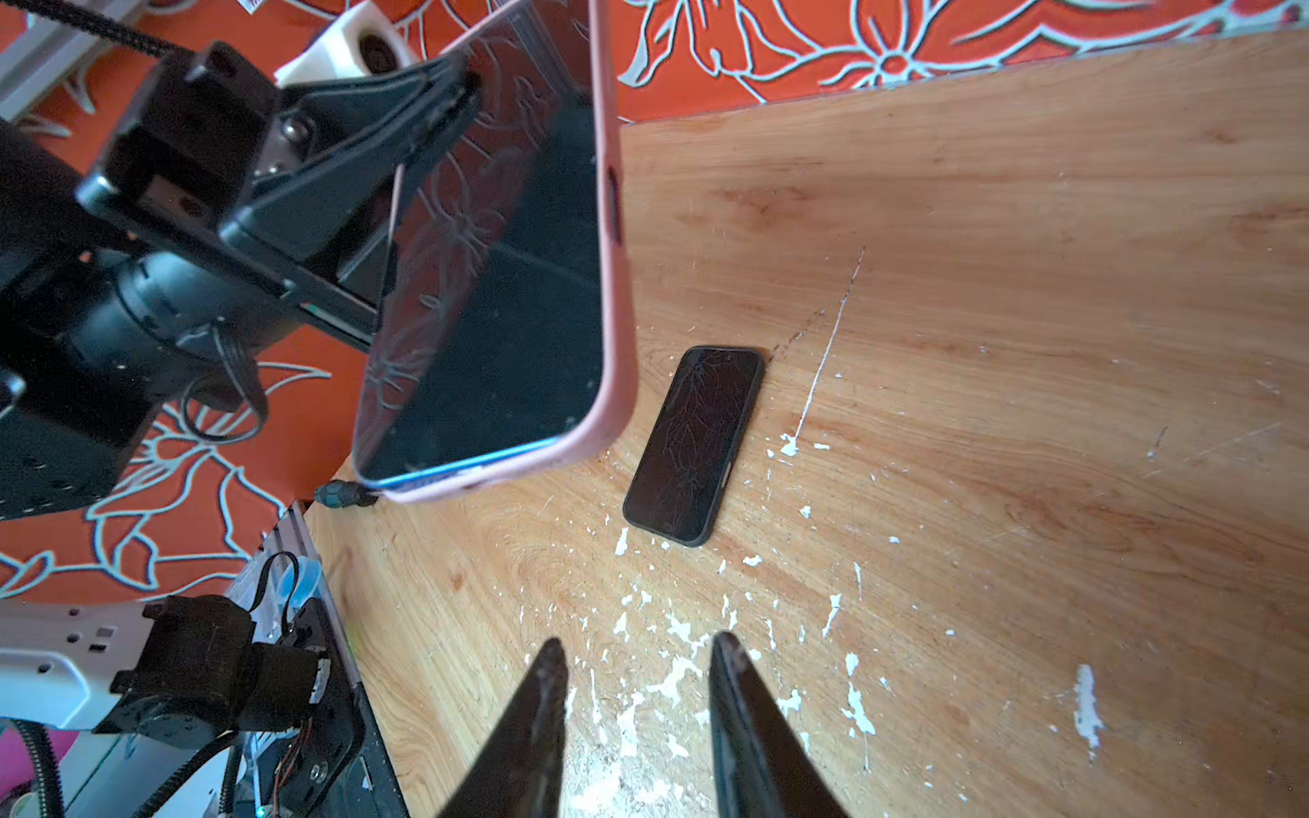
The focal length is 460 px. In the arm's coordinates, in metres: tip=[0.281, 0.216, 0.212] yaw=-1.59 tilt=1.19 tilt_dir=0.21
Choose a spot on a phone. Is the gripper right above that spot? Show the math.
Phone: at (679, 481)
Where the gripper would land: (839, 736)
Error right in the image ≈ -0.077 m
Error up in the image ≈ 0.149 m
Image right, in the arm's axes = (cos(yaw), sin(yaw)) = (cos(-1.59), sin(-1.59)) = (-0.019, -1.000)
Image up, in the arm's axes = (-sin(yaw), cos(yaw)) = (1.000, -0.019)
Move = error right * image right + error up * image up = -0.077 * (-0.019, -1.000) + 0.149 * (1.000, -0.019) = (0.150, 0.074) m
New position = tip + move = (0.281, 0.216) + (0.150, 0.074) = (0.431, 0.290) m
Length of the move = sqrt(0.150^2 + 0.074^2) = 0.167 m
Lined up (within 0.02 m)? 0.167 >= 0.02, so no
